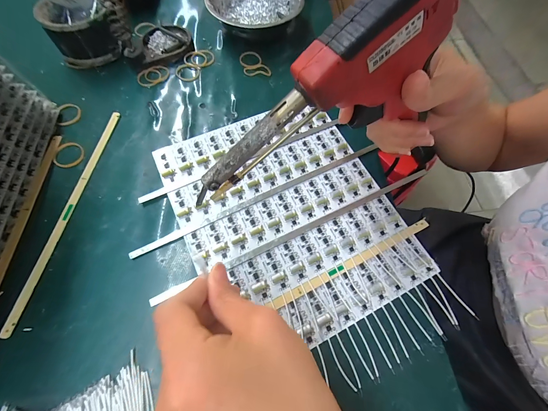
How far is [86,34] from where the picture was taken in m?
0.28

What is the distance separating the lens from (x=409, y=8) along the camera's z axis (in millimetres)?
119

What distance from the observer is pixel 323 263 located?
222mm

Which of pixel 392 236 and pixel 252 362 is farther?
pixel 392 236

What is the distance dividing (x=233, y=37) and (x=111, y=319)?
14.06 inches

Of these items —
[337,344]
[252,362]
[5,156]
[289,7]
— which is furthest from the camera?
[289,7]

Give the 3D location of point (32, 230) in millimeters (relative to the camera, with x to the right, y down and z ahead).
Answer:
(-226, 24, 228)

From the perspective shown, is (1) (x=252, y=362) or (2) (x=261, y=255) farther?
(2) (x=261, y=255)

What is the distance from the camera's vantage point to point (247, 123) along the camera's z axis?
275 mm

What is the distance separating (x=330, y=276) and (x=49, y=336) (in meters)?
0.23

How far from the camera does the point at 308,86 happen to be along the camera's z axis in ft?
0.43

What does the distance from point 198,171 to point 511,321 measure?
320 millimetres

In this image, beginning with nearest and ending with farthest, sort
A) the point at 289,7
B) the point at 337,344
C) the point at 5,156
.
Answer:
the point at 337,344 → the point at 5,156 → the point at 289,7

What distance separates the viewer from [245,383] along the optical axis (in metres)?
0.10

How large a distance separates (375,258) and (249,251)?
0.382 feet

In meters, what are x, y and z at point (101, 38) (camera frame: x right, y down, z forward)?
(-0.206, -0.200, 0.291)

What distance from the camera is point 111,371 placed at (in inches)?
7.28

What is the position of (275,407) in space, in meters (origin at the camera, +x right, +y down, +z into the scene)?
(0.001, 0.081, 0.098)

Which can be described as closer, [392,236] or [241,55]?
[392,236]

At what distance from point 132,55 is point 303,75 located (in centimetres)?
27.5

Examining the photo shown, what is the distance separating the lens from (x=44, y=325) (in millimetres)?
196

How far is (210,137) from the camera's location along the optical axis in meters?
0.27

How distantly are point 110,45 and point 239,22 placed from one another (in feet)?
0.56
